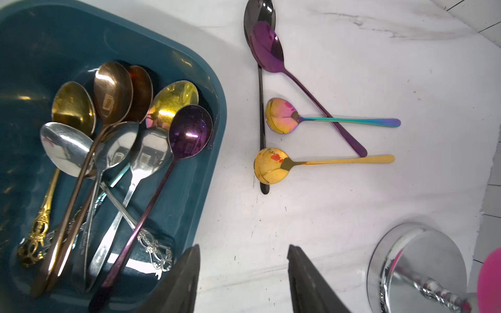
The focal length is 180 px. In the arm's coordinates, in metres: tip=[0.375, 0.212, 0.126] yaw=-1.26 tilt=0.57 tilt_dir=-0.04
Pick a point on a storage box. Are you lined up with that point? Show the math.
Storage box: at (40, 35)
Going straight down, the gripper lands at: (223, 210)
Offset right in the picture ≈ -0.143 m
Offset up in the picture ≈ 0.136 m
Picture right, in the arm's axes = (cos(yaw), sin(yaw)) = (cos(-1.26), sin(-1.26)) = (0.306, -0.952)
Picture up, in the arm's axes = (-sin(yaw), cos(yaw)) = (0.952, 0.306)
Move = offset right × picture right + offset up × picture up = -0.143 × (0.306, -0.952) + 0.136 × (0.952, 0.306) = (0.086, 0.178) m
New position = tip + move = (0.375, 0.212) + (0.086, 0.178) = (0.461, 0.390) m
Distance to move = √(0.086² + 0.178²) = 0.198 m
Lined up (within 0.02 m)? 0.198 ≥ 0.02, so no
